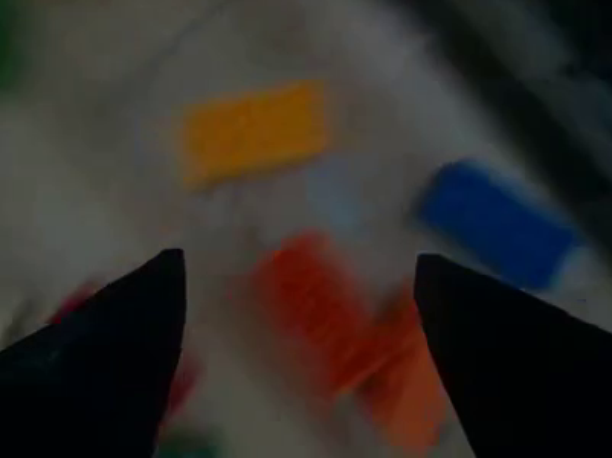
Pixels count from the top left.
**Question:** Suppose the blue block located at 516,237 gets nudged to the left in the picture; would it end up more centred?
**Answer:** Yes.

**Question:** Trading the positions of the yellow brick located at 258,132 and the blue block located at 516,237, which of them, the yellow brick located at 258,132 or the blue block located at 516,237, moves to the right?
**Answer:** The yellow brick.

